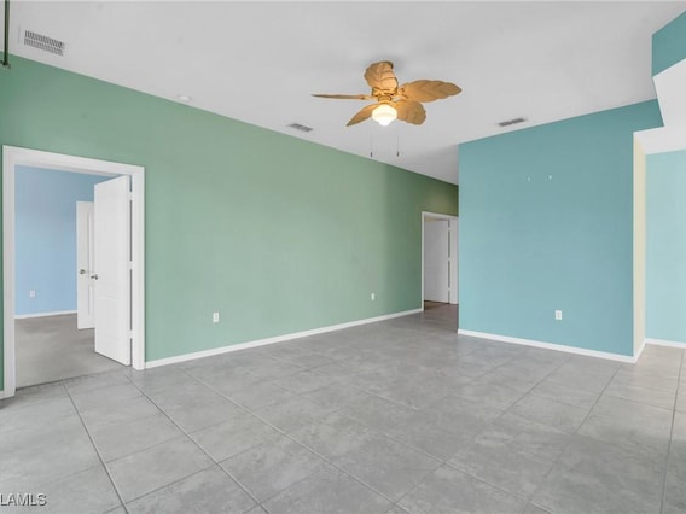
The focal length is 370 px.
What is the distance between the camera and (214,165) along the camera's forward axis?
438cm

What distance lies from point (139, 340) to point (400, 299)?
4.54 metres

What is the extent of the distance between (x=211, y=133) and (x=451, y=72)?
2738 millimetres

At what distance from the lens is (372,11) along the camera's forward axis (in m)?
2.49

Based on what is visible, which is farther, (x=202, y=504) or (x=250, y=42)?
(x=250, y=42)

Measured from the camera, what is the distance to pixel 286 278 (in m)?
5.18

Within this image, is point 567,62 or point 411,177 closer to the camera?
point 567,62

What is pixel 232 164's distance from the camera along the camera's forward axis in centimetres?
455

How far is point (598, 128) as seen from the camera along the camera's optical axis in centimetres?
420

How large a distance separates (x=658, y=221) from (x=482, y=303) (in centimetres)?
254

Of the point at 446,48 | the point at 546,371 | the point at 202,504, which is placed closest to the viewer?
the point at 202,504

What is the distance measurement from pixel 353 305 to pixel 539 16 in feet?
15.0

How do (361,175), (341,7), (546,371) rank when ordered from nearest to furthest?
(341,7) → (546,371) → (361,175)

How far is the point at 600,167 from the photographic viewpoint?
13.8ft

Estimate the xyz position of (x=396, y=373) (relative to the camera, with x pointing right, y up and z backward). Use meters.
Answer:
(0.55, -1.18, -3.71)

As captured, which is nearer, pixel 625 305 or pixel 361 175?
pixel 625 305

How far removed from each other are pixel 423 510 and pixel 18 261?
7965mm

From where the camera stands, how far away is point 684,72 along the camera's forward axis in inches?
103

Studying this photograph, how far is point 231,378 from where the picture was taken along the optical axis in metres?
3.59

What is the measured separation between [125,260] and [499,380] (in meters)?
4.00

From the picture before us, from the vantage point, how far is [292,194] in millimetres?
5228

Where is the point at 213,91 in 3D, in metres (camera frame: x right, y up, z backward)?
(-1.32, 1.70, -3.77)

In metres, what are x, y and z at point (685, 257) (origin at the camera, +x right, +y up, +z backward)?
(4.43, -0.01, -4.67)
